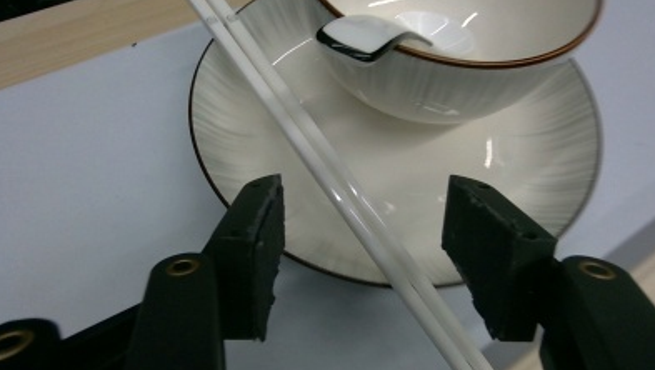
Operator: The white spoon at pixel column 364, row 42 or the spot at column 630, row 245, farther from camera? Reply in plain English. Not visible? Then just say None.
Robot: The spot at column 630, row 245.
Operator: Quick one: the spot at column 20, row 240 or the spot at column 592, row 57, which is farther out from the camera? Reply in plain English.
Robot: I think the spot at column 592, row 57.
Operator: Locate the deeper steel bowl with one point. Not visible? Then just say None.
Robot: None
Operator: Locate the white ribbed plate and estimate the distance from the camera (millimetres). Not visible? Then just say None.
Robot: column 482, row 170, 169 mm
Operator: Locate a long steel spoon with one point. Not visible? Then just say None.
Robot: None
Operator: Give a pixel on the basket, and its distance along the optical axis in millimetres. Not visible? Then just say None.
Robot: None
